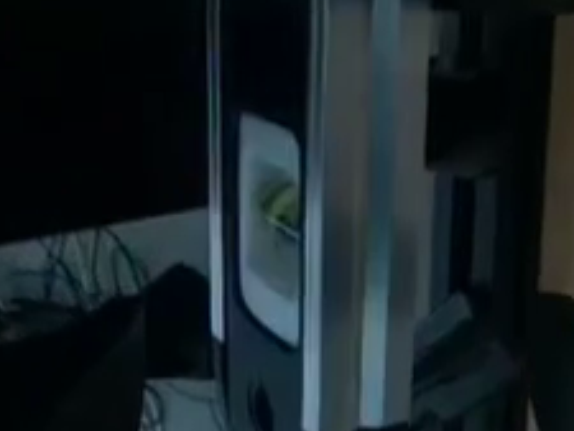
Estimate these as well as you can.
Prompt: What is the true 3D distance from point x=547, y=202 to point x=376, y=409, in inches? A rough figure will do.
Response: 5 inches.

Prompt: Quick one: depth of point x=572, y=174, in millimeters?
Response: 204 millimeters.

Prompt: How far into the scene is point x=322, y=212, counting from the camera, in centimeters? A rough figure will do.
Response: 10 centimeters.

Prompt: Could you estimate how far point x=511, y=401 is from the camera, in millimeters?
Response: 222 millimeters.

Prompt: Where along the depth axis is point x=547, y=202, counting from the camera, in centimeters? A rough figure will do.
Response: 21 centimeters.

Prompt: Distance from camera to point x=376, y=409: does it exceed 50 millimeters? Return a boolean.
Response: True

